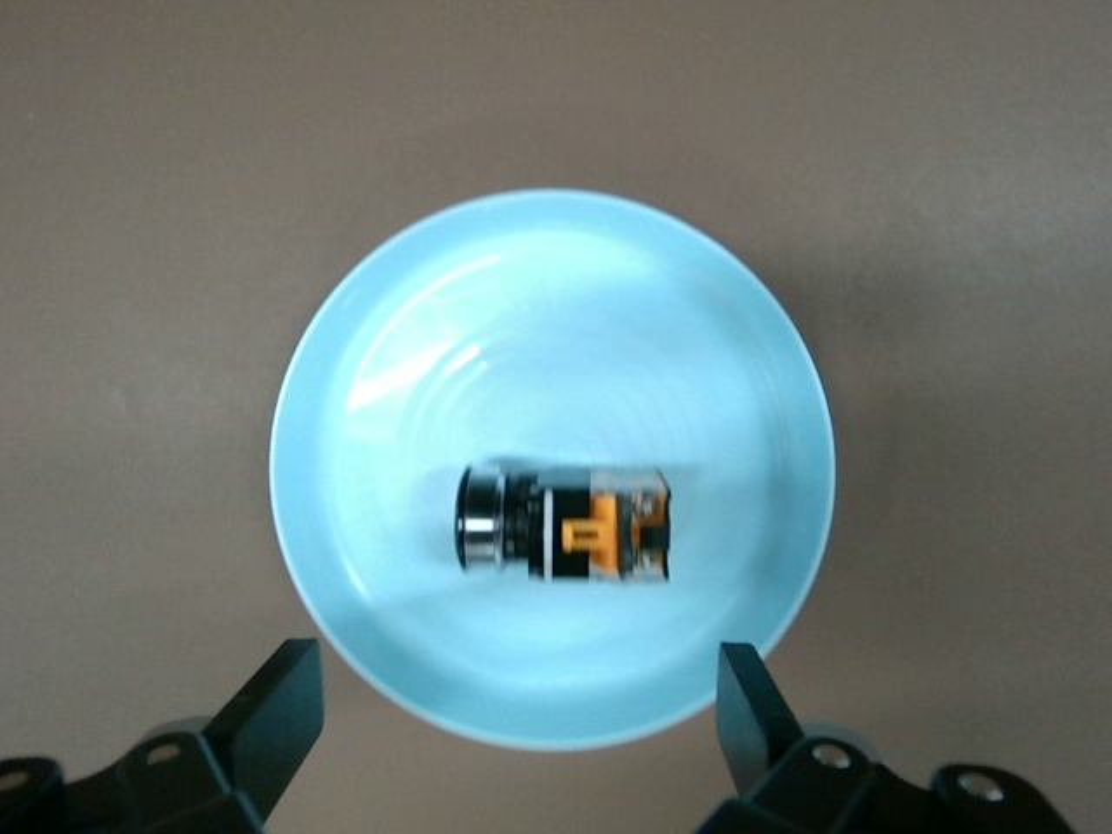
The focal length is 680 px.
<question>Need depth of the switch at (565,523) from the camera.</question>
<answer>20.4 cm.</answer>
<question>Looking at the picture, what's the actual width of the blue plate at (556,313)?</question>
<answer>Something like 18.5 cm.</answer>
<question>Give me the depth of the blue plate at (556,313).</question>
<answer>Somewhere near 22.7 cm.</answer>
